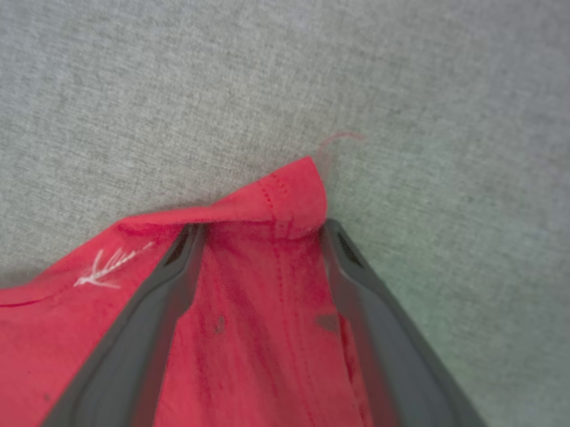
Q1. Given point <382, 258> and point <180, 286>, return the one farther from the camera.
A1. point <382, 258>

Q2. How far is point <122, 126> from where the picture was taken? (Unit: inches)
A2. 3.5

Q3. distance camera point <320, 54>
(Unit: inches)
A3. 3.6

